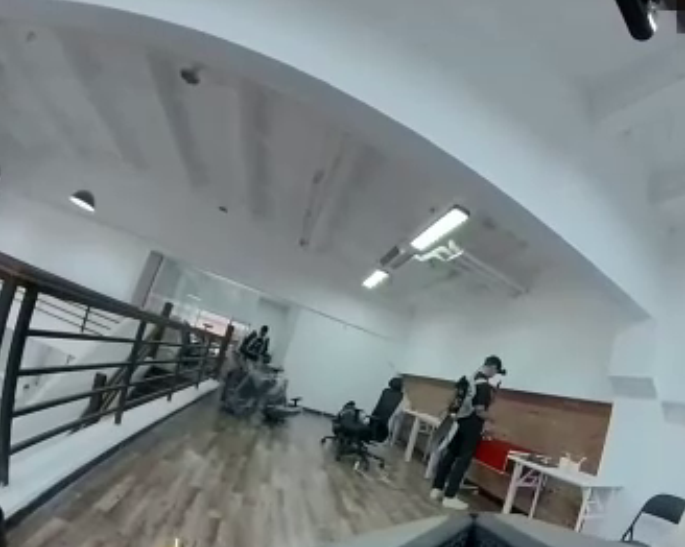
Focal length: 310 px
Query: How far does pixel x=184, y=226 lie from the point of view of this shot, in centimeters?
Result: 654.4
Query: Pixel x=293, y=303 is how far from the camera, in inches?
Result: 247.4
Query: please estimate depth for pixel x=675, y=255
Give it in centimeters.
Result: 168.8
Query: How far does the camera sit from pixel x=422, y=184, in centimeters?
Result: 372.0
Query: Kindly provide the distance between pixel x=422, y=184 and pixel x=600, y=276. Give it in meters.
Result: 2.457
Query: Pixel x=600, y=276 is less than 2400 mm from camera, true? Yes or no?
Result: yes
